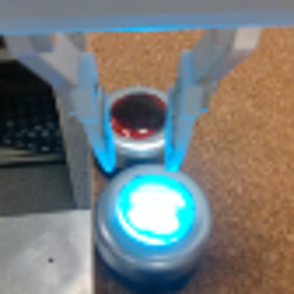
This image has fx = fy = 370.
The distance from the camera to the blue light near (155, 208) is 20 cm.
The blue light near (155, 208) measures 4 cm across.
